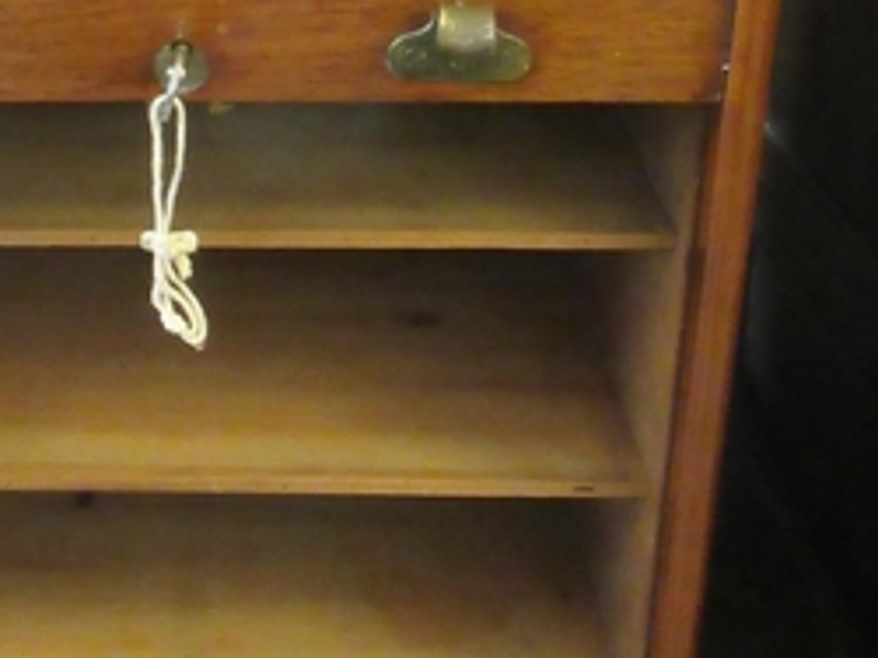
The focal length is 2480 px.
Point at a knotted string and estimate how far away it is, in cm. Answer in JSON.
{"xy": [162, 218], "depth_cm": 91.9}
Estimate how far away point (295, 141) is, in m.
1.04
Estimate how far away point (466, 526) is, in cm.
115.4
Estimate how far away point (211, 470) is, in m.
0.99
